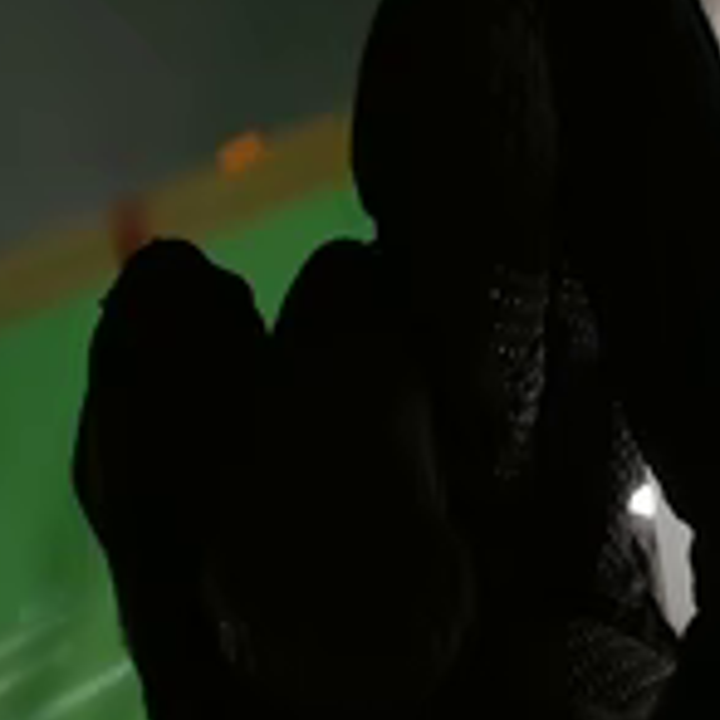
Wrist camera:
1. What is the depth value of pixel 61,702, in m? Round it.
1.3
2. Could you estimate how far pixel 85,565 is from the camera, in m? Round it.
1.3
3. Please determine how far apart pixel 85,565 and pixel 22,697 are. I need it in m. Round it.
0.2
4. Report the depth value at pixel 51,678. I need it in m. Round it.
1.3
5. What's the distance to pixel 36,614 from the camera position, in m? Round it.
1.3
